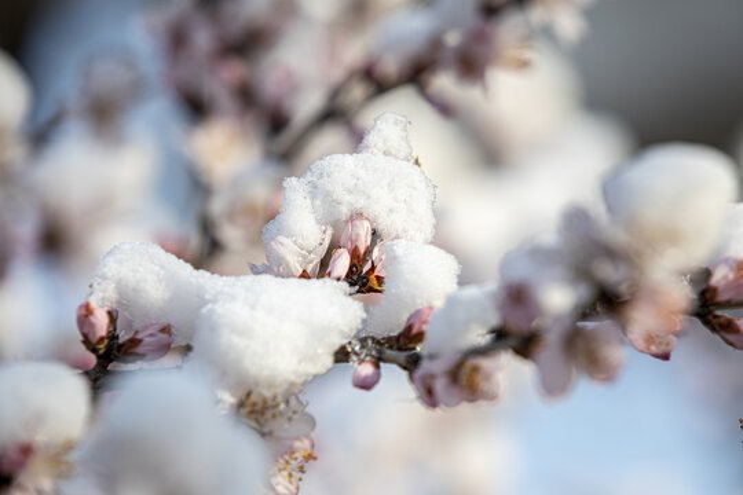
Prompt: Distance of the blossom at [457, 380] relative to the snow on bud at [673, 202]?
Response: ~69 mm.

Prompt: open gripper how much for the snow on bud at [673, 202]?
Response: ~27 mm.

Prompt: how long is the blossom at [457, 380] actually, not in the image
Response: ~21 mm.

